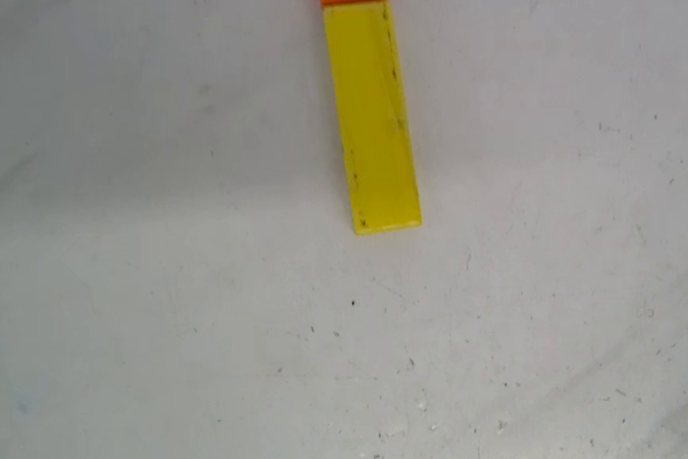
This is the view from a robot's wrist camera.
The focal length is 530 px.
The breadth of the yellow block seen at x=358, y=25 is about 27 mm.
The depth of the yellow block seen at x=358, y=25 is 218 mm.
